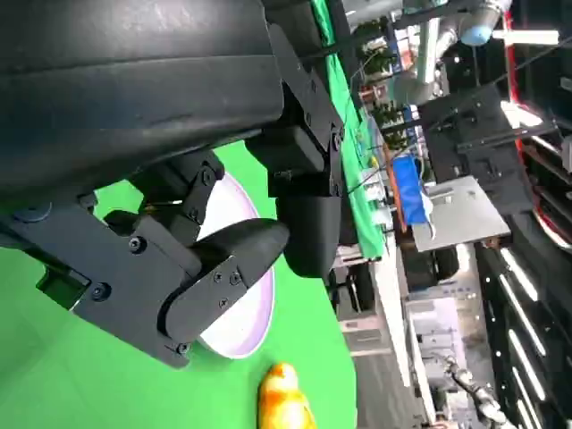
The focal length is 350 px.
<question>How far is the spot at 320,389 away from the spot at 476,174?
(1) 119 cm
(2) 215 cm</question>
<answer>2</answer>
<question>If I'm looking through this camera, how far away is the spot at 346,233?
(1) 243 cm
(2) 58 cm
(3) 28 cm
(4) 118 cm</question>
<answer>4</answer>
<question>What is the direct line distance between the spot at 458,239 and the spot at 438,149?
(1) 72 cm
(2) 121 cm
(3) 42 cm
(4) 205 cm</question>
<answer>2</answer>
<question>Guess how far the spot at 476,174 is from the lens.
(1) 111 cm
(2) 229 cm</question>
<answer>2</answer>
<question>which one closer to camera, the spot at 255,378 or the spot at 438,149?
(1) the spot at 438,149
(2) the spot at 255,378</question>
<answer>2</answer>
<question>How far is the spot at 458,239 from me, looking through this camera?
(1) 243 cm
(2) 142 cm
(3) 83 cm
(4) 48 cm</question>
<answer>2</answer>
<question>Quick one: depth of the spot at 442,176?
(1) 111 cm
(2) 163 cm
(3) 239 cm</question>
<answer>3</answer>
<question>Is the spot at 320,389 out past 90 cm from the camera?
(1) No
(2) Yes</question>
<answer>1</answer>
